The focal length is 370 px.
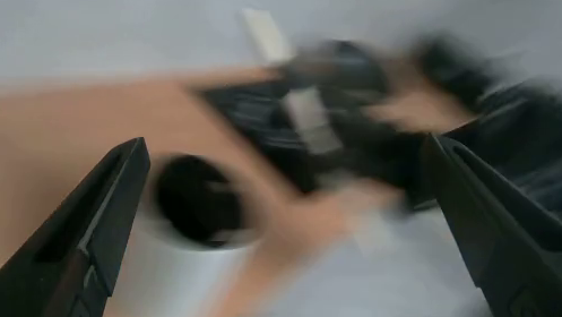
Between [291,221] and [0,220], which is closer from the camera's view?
[0,220]

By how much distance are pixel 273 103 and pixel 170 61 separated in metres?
0.34

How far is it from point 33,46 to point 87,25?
102mm

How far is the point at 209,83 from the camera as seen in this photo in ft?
3.38

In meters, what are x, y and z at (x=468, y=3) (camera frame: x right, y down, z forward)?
(0.829, -0.686, 1.673)

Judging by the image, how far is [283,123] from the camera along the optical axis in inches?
41.37

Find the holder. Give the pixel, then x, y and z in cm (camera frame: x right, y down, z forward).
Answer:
(186, 228), at (-9.7, 7.0, 36.6)

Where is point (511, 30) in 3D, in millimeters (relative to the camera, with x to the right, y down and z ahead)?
(1141, -638, 1879)

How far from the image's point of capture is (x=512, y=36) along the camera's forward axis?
72.86 inches

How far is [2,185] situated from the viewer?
1.644ft

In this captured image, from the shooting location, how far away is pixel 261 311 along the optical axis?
0.56 meters

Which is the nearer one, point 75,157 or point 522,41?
point 75,157

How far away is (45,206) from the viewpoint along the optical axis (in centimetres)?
50.9

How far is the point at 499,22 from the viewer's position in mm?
1828

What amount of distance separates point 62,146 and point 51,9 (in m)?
0.23

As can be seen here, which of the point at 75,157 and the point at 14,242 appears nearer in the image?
the point at 14,242

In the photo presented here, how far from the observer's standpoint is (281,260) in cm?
65.9

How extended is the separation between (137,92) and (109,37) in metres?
0.15
